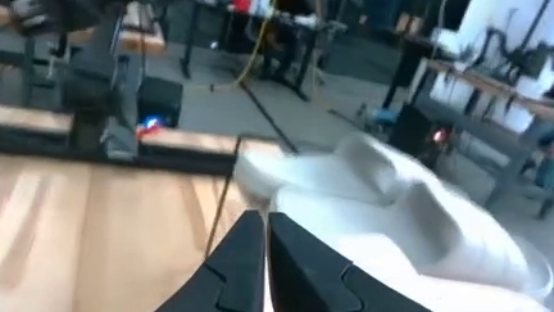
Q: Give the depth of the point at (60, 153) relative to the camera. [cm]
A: approx. 63.0 centimeters
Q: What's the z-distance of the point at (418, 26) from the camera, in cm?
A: approx. 413.6 centimeters
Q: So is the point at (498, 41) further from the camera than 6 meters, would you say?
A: no
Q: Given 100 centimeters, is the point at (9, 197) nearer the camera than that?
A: yes
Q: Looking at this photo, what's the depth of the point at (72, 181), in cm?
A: approx. 59.0 centimeters
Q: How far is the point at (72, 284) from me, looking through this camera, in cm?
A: approx. 42.2 centimeters
